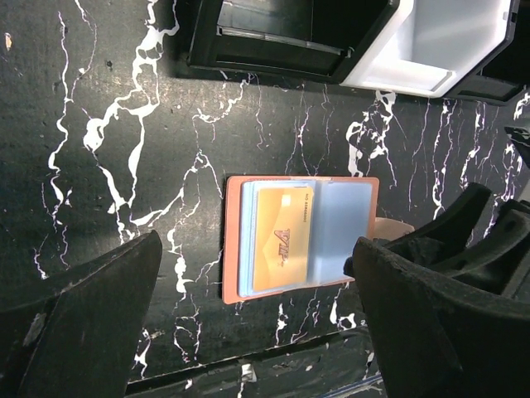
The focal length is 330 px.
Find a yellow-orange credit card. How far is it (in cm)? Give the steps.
Position in the image: (284, 207)
Opposite edges: (280, 286), (286, 188)
Apparent span = sqrt((286 - 280)^2 + (286 - 188)^2) = 98 px
Real span: about 8.4 cm
Depth = focal length * real span / apparent span = 330 * 8.4 / 98 = 28.3 cm
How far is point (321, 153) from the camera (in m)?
0.288
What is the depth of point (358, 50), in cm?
22.2
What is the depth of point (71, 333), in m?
0.080
